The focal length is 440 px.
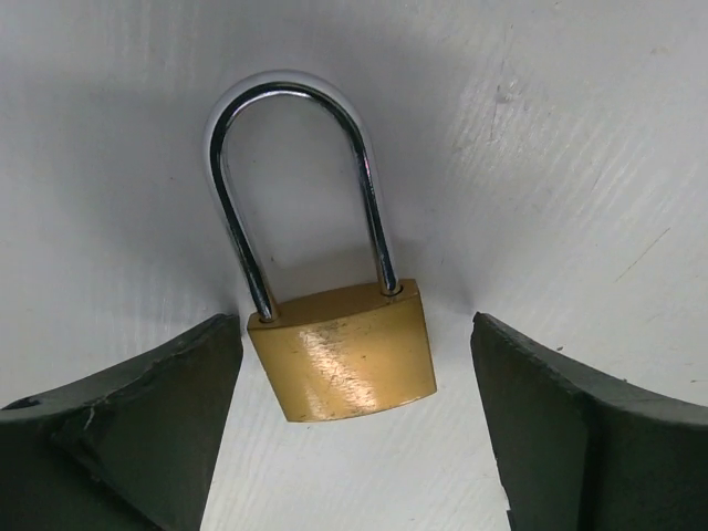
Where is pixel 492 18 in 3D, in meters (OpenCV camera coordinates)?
(0.035, -0.063, 0.108)

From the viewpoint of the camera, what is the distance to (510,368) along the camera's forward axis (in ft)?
0.36

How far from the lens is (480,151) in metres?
0.12

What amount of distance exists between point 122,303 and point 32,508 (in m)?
0.09

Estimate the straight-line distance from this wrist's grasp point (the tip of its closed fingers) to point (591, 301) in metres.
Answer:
0.09

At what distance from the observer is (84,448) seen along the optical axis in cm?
6.7

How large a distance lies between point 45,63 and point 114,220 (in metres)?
0.04

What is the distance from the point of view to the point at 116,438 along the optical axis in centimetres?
7.5

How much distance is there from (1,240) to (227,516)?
159 millimetres

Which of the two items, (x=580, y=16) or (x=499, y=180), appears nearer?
(x=580, y=16)

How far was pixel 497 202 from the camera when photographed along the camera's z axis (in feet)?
0.44

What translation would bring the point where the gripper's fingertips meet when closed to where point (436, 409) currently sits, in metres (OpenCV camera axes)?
(0.034, 0.040, 0.031)

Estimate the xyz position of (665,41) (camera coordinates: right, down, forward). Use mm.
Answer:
(82, -60, 113)

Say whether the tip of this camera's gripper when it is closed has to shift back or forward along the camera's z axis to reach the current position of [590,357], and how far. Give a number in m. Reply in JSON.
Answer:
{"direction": "forward", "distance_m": 0.022}

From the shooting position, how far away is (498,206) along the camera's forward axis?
0.441ft

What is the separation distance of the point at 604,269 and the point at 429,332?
64 millimetres

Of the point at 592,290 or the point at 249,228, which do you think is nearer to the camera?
the point at 249,228

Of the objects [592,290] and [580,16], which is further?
[592,290]

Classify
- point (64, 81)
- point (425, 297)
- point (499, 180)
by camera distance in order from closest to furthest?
point (64, 81), point (499, 180), point (425, 297)

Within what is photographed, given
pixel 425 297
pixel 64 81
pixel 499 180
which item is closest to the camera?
pixel 64 81

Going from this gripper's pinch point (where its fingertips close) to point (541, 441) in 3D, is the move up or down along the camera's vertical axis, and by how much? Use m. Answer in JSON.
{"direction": "down", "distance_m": 0.019}

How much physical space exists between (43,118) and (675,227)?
0.631 ft

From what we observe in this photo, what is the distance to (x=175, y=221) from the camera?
0.426ft

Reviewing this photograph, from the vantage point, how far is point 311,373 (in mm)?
140

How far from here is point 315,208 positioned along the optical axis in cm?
13.1

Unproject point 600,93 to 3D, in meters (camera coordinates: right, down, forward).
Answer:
(0.068, -0.049, 0.119)

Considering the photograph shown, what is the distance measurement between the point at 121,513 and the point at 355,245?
0.296 ft
